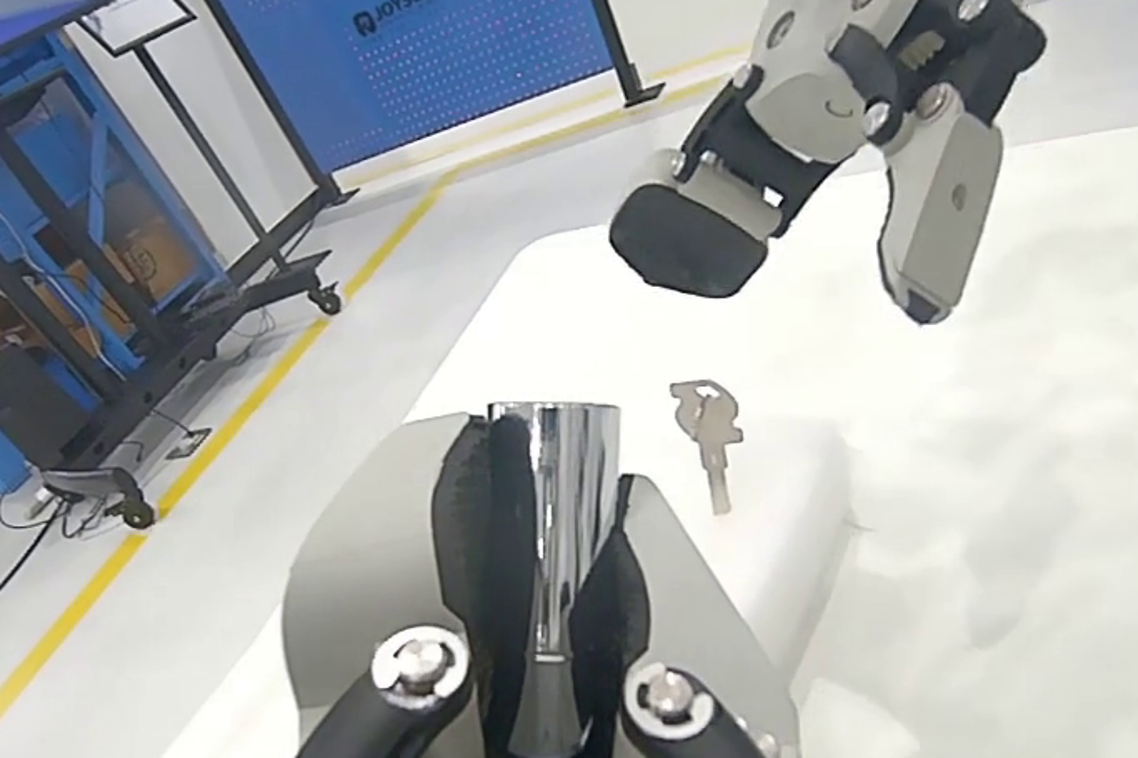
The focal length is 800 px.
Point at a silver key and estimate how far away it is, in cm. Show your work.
Position in the image: (707, 413)
Endpoints: (700, 380), (728, 512)
Size in pixels = sqrt((728 - 700)**2 + (512 - 380)**2) = 135 px
Physical size ~ 5.4 cm
Distance from the camera = focal length * physical size / size in pixels = 800 * 5.4 / 135 = 32.0 cm
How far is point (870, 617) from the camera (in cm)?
30.2
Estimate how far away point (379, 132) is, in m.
3.310
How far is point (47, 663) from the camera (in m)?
1.714
